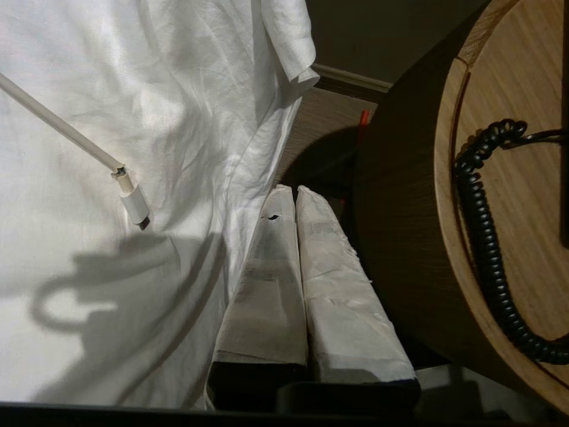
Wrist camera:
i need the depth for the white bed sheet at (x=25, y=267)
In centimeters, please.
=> ~17.5 centimeters
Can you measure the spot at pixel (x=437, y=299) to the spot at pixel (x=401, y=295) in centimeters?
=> ~5.9 centimeters
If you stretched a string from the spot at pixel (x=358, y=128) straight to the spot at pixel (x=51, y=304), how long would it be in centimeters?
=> ~85.0 centimeters
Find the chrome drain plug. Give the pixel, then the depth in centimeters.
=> No chrome drain plug in view, so I can't say.
